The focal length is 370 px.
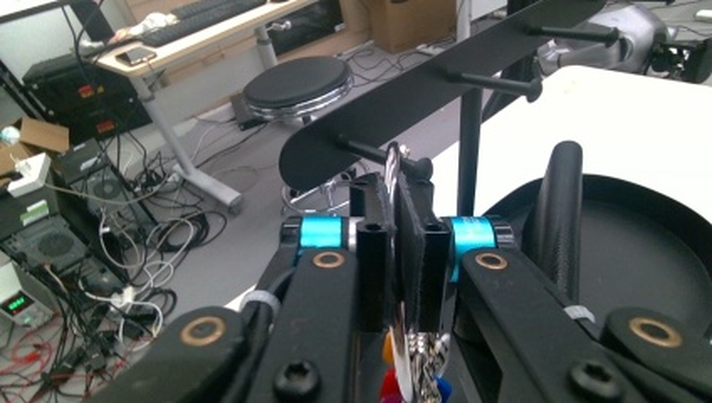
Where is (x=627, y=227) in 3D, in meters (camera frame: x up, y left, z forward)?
(-0.022, -0.228, 0.304)

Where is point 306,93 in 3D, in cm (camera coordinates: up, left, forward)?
(27.8, 12.8, 93.3)

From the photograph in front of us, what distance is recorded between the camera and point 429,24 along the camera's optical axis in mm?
2336

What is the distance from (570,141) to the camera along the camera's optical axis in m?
0.25

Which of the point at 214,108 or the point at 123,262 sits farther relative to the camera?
the point at 214,108

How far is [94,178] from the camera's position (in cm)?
123.0

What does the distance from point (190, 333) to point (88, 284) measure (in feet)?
4.64

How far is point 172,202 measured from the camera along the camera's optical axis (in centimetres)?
158.3

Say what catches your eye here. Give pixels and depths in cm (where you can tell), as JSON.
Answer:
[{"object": "metal key ring", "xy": [395, 165]}, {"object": "bar", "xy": [420, 93], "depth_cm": 15.9}]

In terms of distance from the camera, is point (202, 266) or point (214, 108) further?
point (214, 108)

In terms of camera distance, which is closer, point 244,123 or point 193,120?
point 244,123

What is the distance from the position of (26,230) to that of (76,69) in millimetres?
1392

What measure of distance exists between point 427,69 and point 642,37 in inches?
72.64

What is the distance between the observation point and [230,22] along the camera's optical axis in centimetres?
117.8

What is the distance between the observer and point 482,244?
0.277ft

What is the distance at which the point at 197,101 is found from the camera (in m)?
1.55

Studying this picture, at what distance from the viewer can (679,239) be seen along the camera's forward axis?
0.28 meters

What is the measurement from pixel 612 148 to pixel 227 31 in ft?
3.62
